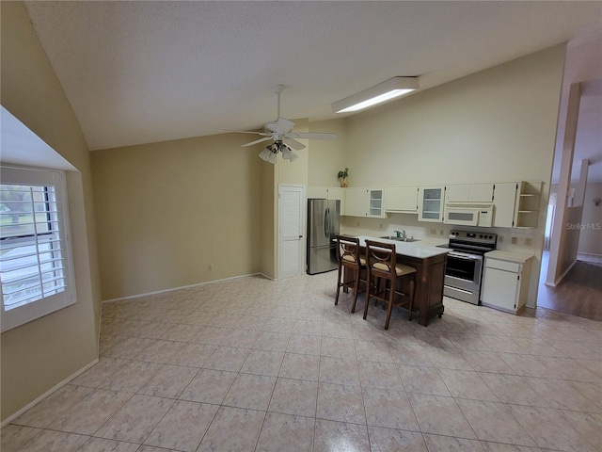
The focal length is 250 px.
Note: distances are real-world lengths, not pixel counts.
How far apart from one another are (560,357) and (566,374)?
1.06ft

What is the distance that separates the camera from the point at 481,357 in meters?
2.59

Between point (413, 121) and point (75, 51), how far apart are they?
4990 millimetres

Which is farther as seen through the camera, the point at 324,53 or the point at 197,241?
the point at 197,241

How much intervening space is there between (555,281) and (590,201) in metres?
5.28

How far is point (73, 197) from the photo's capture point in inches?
89.8

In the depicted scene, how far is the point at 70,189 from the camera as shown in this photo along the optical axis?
2256 millimetres

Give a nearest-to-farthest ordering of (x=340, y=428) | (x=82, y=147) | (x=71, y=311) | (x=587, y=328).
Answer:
(x=340, y=428) < (x=71, y=311) < (x=82, y=147) < (x=587, y=328)

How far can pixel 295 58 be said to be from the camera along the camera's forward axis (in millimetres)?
2049

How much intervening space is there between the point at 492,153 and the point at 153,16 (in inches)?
182

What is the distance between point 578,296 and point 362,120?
5.21m

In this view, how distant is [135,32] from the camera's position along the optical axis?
4.21ft

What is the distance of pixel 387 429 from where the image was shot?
5.82 feet

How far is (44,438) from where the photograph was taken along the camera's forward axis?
66.3 inches

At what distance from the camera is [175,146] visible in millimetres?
4102

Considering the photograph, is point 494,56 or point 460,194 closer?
point 494,56

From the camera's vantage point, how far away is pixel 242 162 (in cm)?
482

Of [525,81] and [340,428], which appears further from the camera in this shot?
[525,81]

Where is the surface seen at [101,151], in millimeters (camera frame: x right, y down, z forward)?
(-2888, -1080, 3592)

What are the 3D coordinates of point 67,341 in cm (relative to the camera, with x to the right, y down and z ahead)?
(-207, 102, 220)

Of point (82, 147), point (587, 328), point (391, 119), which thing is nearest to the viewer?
point (82, 147)

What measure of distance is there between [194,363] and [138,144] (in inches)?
128

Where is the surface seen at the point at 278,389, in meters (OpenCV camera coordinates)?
(-0.19, 1.40, 2.14)
